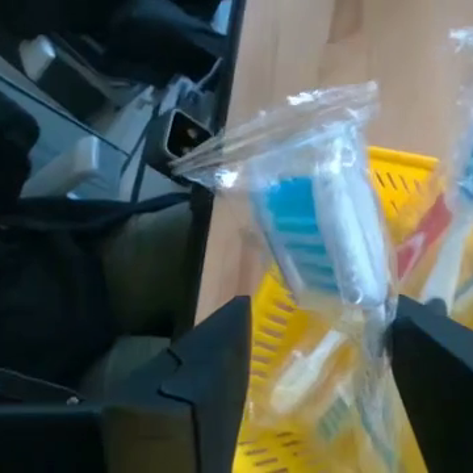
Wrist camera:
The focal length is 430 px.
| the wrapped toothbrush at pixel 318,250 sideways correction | Left by 2 mm |
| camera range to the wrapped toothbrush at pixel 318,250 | 102 mm |
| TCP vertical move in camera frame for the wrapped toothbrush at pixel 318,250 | Up |
